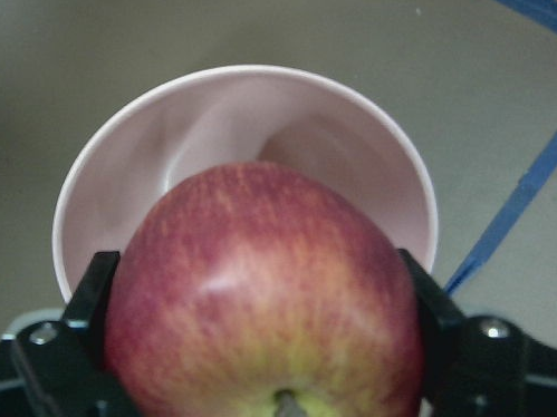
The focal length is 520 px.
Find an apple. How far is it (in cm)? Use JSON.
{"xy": [260, 294], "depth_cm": 10.2}
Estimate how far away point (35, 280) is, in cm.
22.9
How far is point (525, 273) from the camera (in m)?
0.235
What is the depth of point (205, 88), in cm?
19.5
